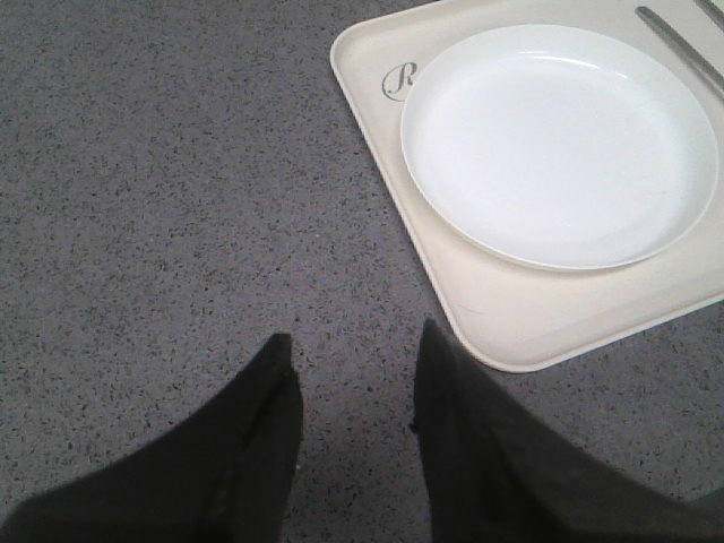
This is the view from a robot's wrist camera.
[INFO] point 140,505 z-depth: 0.062m
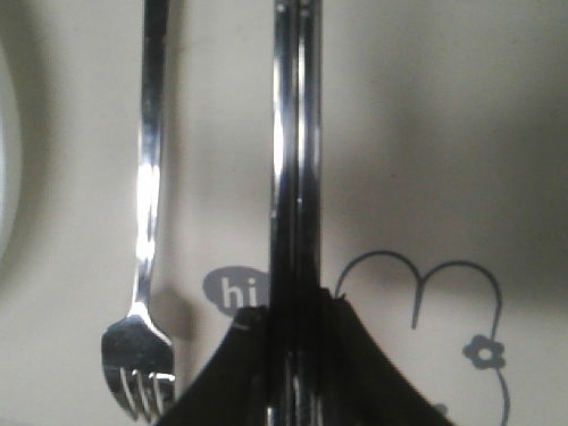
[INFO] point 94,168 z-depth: 0.176m
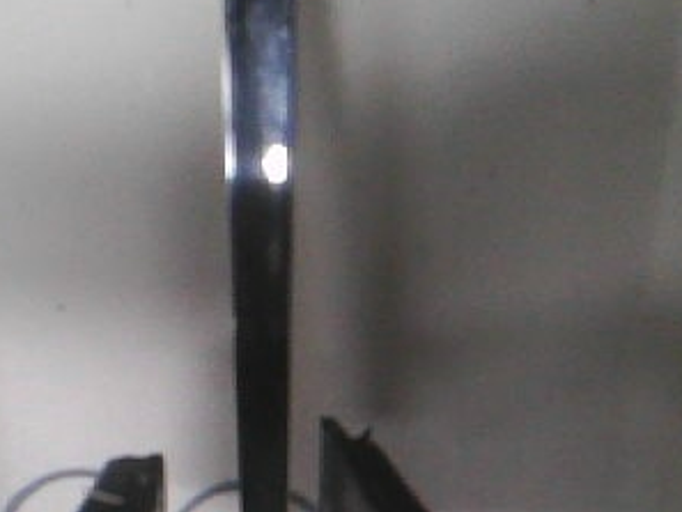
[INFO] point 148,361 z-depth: 0.137m
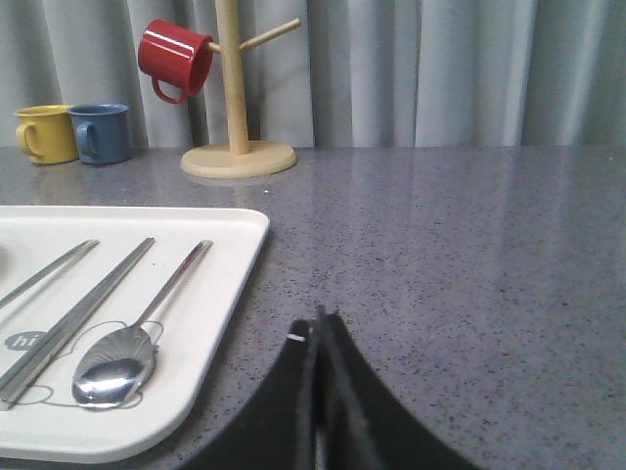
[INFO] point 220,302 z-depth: 0.315m
